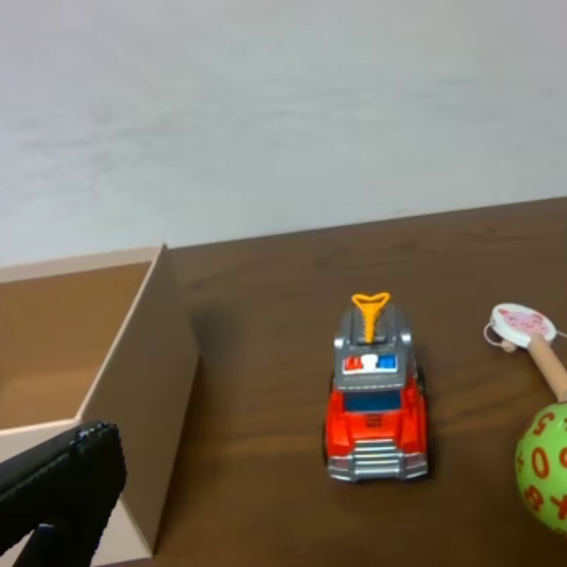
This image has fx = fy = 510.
<question>Tell me whether the jaws would still fall short of the ball at pixel [563, 441] once pushed 6 centimeters along their axis.</question>
<answer>yes</answer>
<question>how far do the fingers have to go forward to get to the box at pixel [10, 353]
[centimetres]</question>
<answer>About 27.3 centimeters.</answer>
<question>What lateral correction lines the TCP up with the box? [centimetres]</question>
<answer>Just about 28.1 centimeters left.</answer>
<question>Where is the ball at pixel [563, 441] left-right relative to the gripper fingers, and how far? [centimetres]</question>
<answer>9.4 centimeters right, approximately.</answer>
